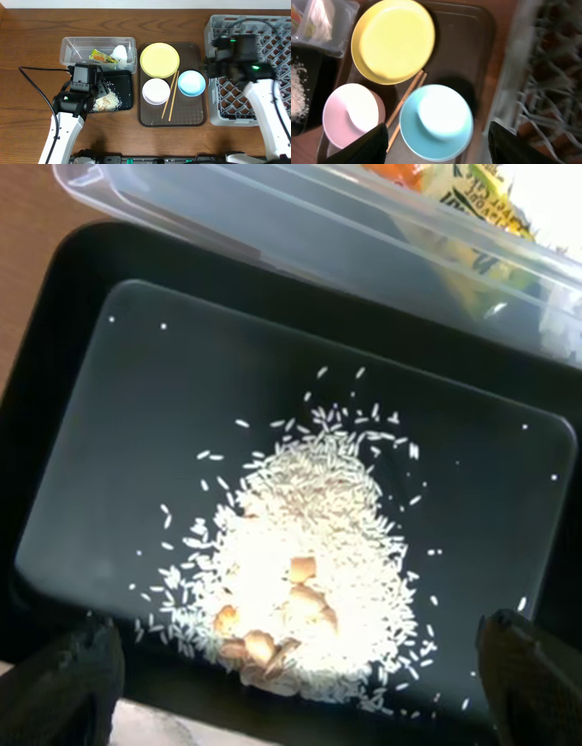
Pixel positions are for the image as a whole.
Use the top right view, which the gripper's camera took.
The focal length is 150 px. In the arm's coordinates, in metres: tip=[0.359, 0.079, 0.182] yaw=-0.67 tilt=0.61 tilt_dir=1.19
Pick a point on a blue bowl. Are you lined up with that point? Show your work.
Blue bowl: pixel (436, 121)
Spot straight below the gripper: (455, 116)
Offset right in the image ~ -0.035 m
Offset up in the image ~ -0.011 m
Image right, in the arm's axes = (cos(yaw), sin(yaw)) = (cos(-0.67), sin(-0.67)) = (0.784, -0.621)
Image up, in the arm's axes = (-sin(yaw), cos(yaw)) = (0.621, 0.784)
Move = offset right * image right + offset up * image up = -0.035 * (0.784, -0.621) + (-0.011) * (0.621, 0.784) = (-0.034, 0.013) m
Target = tip + move = (0.359, 0.079) + (-0.034, 0.013) = (0.325, 0.092) m
Distance to move = sqrt((-0.034)**2 + 0.013**2) = 0.036 m
Lined up (within 0.02 m)? 0.036 >= 0.02, so no
